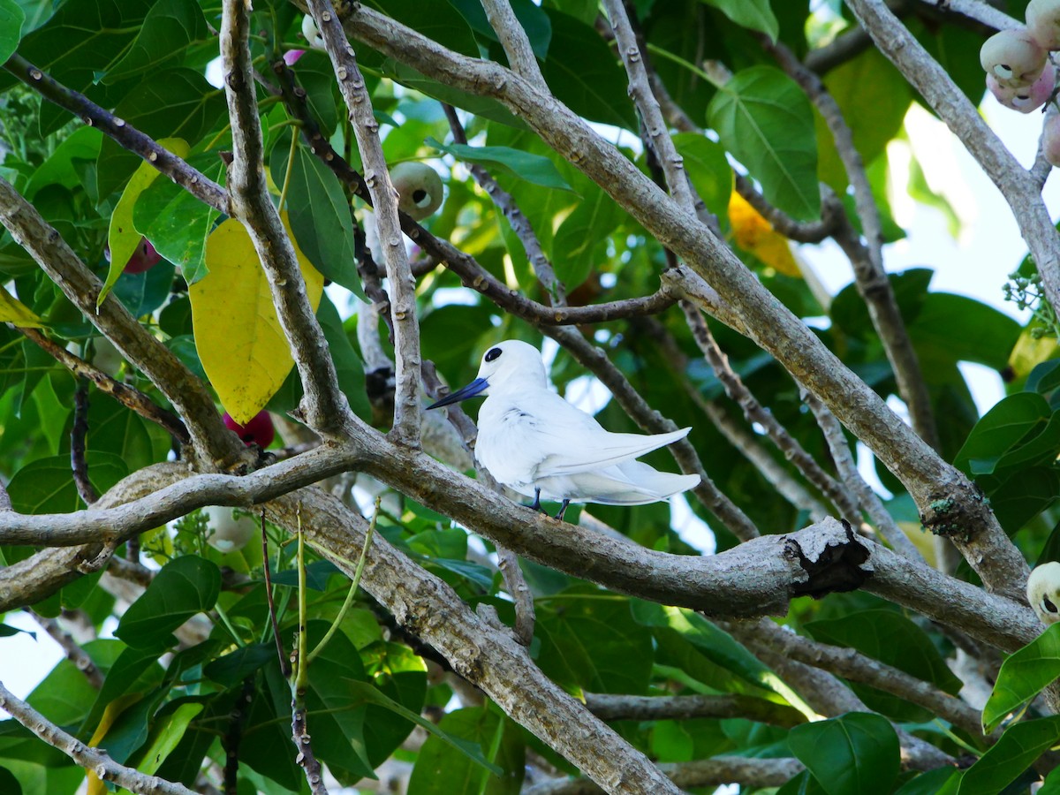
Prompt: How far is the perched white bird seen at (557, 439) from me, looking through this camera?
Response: around 142.1 centimeters

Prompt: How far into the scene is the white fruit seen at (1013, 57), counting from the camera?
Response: around 144.9 centimeters

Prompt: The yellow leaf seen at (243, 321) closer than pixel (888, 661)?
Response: yes

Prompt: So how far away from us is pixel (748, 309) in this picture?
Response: around 134.8 centimeters

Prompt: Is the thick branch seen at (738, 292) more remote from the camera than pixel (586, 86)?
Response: no

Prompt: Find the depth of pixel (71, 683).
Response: around 179.1 centimeters

